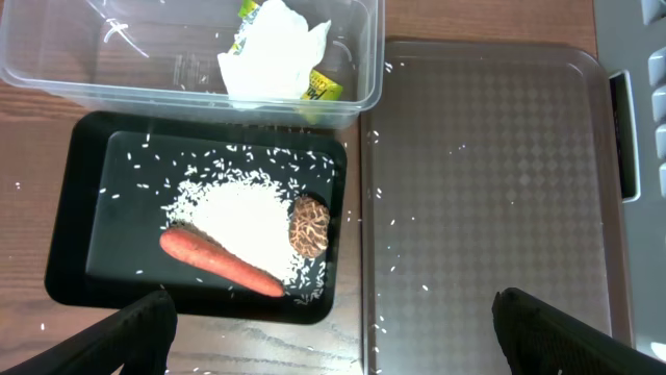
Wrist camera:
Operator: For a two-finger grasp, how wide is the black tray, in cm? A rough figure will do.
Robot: 28
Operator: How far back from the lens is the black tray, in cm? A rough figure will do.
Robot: 35
